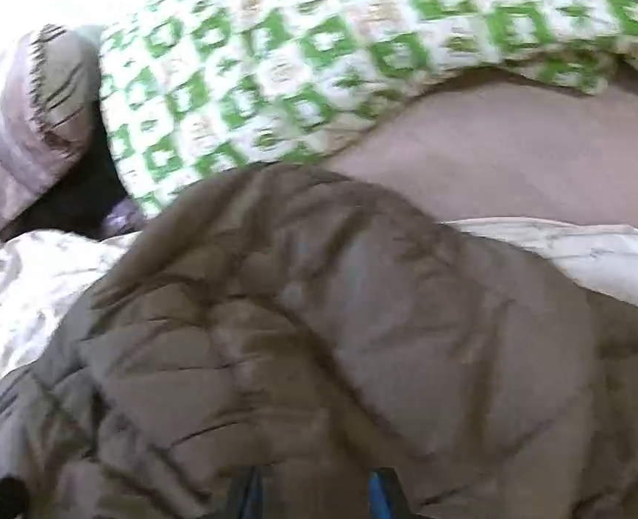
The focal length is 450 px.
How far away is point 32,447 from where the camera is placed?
170mm

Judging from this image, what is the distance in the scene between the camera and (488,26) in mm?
279

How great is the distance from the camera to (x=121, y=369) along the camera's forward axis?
169 millimetres

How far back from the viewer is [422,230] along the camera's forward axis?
21.5 cm

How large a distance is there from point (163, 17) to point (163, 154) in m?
0.15

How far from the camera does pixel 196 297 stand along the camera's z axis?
0.19 m

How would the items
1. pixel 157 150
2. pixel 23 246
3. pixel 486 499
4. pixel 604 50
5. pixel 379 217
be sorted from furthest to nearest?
pixel 23 246
pixel 157 150
pixel 604 50
pixel 379 217
pixel 486 499

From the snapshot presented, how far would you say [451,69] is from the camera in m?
0.31

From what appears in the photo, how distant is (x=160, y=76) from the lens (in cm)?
40.0

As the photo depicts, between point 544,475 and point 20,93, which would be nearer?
point 544,475

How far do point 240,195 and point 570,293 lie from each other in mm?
175

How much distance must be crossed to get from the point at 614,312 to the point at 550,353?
12.9 cm

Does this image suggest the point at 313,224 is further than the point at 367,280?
Yes

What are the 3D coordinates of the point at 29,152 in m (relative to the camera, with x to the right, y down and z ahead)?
(-0.362, -0.157, 0.486)

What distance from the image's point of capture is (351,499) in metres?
0.13

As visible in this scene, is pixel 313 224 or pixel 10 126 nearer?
pixel 313 224

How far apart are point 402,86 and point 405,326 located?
0.23m

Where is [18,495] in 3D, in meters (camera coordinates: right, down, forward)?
(-0.135, 0.096, 0.147)

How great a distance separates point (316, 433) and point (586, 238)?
0.34m

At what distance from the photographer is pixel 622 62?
12.86 inches

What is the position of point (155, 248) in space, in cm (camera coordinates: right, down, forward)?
(-8.0, -0.8, 21.6)

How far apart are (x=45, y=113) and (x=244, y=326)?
47.7 centimetres

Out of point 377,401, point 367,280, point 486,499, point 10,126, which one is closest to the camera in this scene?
point 486,499
